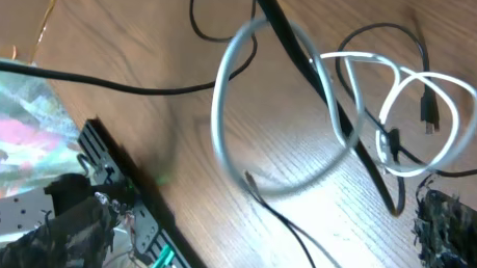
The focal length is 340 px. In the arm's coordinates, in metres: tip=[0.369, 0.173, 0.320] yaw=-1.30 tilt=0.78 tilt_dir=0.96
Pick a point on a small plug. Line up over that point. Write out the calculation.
Small plug: pixel (428, 100)
Where the gripper would land: (415, 173)
Error right in the picture ≈ 0.019 m
Error up in the picture ≈ 0.080 m
Picture right, in the arm's axes = (cos(yaw), sin(yaw)) = (cos(-1.30), sin(-1.30)) = (0.267, -0.964)
Picture up, in the arm's axes = (-sin(yaw), cos(yaw)) = (0.964, 0.267)
Move = error right × picture right + error up × picture up = 0.019 × (0.267, -0.964) + 0.080 × (0.964, 0.267) = (0.082, 0.003) m
New position = tip + move = (0.369, 0.173) + (0.082, 0.003) = (0.451, 0.176) m
Length of the move = √(0.082² + 0.003²) = 0.082 m
Already lined up (within 0.02 m)? 0.082 ≥ 0.02, so no
